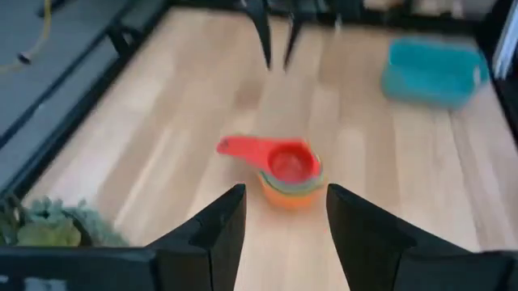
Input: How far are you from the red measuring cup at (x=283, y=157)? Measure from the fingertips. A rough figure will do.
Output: 0.24 m.
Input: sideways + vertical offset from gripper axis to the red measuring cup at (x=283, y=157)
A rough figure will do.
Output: 0.02 m right, 0.07 m down.
